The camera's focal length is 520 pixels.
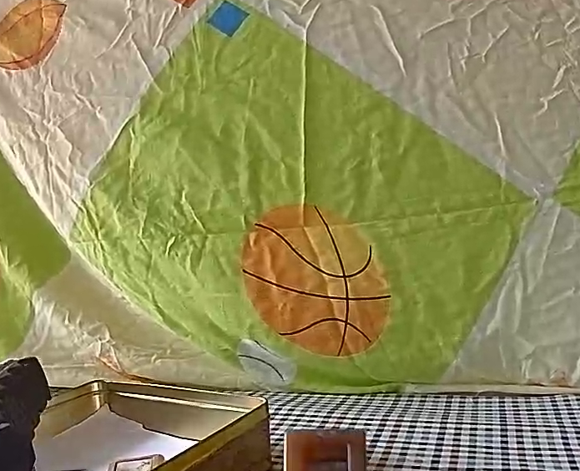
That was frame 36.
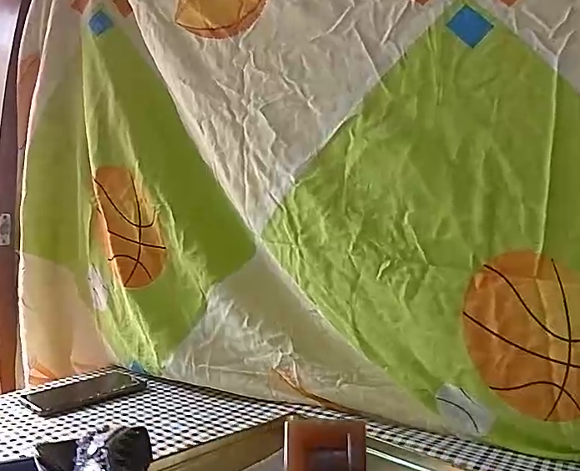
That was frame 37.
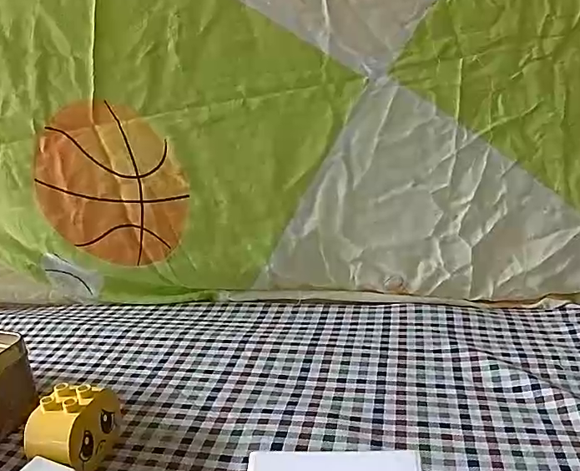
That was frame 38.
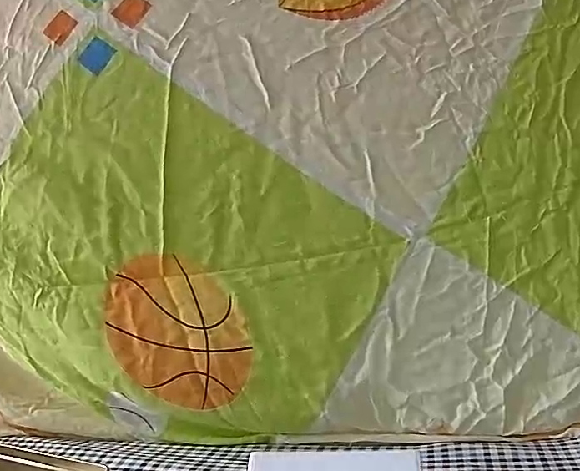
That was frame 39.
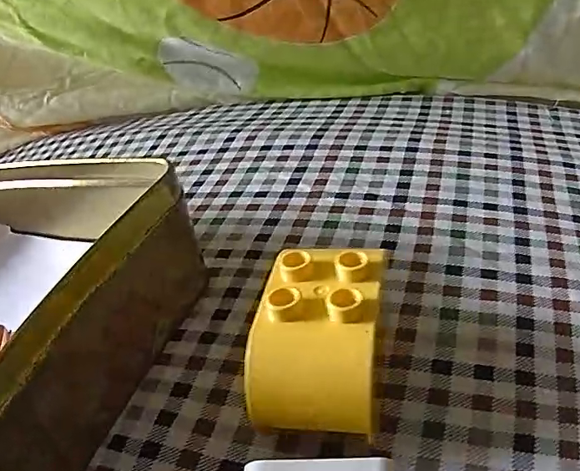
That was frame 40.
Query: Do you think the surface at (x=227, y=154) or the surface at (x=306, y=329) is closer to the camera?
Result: surface at (x=306, y=329)
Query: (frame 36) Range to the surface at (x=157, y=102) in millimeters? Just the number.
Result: 574
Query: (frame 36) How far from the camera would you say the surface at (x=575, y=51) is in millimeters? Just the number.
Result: 475
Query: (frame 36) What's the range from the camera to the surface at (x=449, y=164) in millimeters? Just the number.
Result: 501
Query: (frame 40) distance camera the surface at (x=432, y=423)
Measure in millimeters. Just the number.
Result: 136
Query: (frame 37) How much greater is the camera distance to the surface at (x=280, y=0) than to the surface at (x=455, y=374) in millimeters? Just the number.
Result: 96
